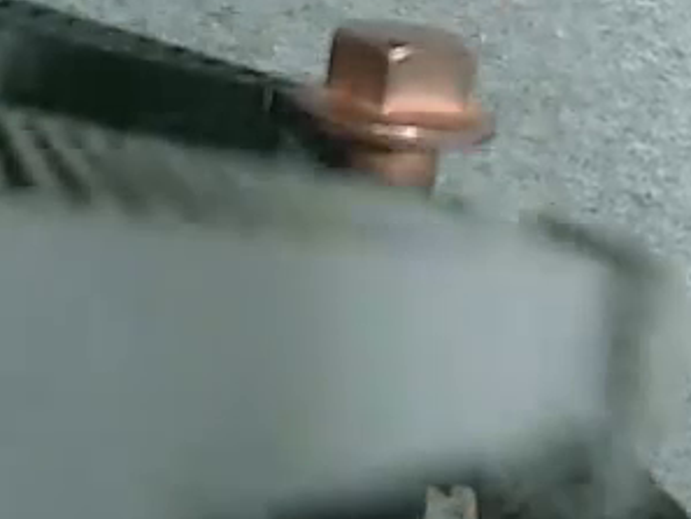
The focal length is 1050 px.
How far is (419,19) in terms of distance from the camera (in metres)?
0.318

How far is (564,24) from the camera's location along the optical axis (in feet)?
1.074

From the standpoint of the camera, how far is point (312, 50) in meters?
0.302

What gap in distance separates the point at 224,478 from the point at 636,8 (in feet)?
1.029

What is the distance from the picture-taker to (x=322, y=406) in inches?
2.45

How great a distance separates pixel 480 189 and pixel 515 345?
0.675ft

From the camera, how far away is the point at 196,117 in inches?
4.52

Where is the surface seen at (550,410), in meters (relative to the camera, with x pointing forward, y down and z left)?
(0.072, 0.010, -0.014)

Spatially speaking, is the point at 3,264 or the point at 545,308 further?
the point at 545,308

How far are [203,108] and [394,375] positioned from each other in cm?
5.8

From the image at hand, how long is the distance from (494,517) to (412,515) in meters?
0.029

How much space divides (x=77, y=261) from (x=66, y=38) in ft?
0.214

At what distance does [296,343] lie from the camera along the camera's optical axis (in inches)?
2.42

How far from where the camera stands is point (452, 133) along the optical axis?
0.307ft

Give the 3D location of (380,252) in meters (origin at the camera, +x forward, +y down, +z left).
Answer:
(0.065, 0.000, -0.002)

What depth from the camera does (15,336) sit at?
5.4cm

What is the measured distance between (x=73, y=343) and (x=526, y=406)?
3.1 centimetres

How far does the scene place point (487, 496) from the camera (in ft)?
0.329

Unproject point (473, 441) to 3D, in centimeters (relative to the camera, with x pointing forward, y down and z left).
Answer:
(6.8, 1.1, -0.8)
